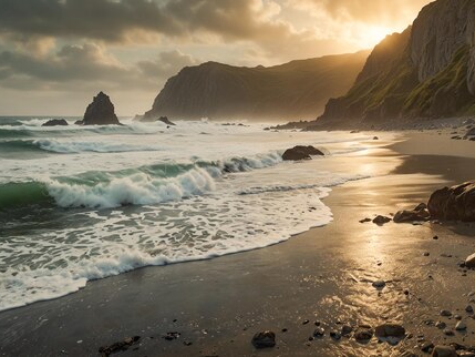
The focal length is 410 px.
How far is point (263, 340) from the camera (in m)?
5.746
